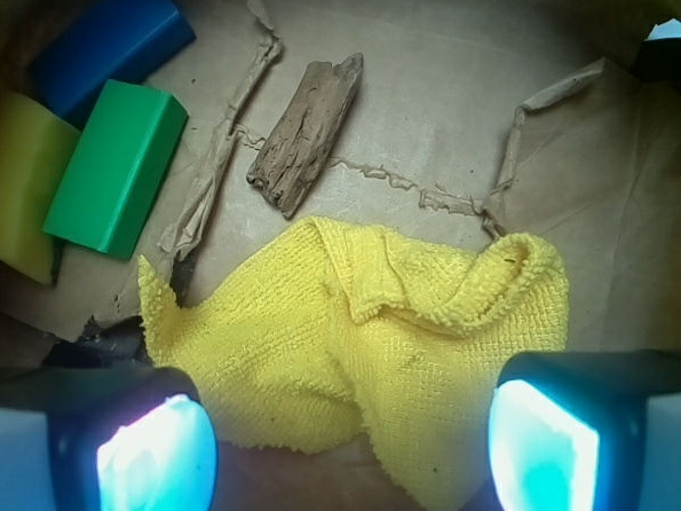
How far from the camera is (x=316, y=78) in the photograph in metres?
0.138

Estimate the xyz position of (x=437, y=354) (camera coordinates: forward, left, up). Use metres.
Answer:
(0.113, -0.029, -0.029)

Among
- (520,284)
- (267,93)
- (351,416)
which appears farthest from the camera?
(267,93)

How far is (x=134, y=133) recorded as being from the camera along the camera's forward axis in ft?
0.416

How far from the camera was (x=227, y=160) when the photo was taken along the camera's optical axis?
0.455ft

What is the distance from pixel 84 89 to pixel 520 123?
0.158 m

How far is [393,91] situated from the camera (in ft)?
0.482

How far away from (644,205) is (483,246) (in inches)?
2.42

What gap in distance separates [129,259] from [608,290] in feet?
0.578

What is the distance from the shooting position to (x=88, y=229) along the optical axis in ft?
0.398

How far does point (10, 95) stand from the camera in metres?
0.117

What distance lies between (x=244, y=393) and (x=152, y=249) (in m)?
0.062

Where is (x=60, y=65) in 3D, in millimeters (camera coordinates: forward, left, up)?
(130, 106, 72)

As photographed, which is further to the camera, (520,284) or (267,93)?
(267,93)

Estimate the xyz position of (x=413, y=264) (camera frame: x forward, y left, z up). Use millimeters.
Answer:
(117, -23, -3)

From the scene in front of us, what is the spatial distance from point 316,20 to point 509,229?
0.363 feet

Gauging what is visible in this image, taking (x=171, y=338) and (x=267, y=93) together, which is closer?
(x=171, y=338)

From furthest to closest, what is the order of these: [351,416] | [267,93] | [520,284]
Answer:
[267,93], [351,416], [520,284]

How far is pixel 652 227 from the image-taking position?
133 millimetres

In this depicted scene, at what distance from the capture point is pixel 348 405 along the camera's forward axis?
124 millimetres

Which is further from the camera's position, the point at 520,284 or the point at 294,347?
the point at 294,347

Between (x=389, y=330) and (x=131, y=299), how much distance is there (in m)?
0.090

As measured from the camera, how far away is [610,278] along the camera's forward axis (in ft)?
0.451
